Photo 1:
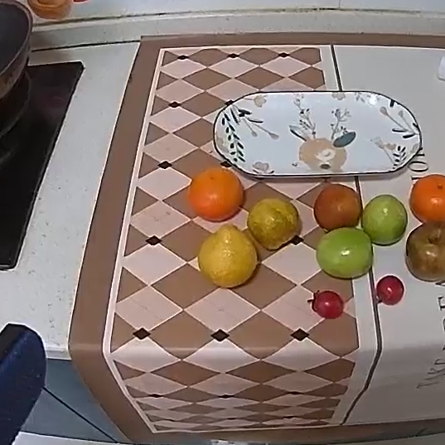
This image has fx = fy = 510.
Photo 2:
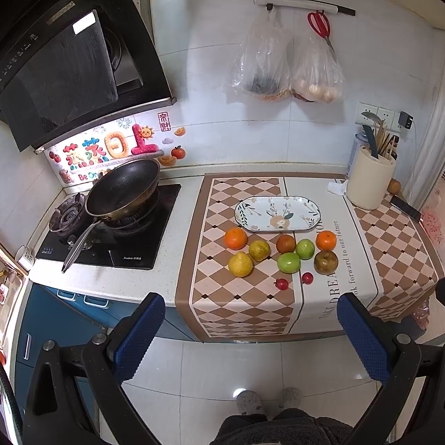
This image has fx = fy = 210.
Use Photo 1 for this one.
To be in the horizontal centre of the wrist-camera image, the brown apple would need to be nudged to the left.
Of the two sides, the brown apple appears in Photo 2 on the right.
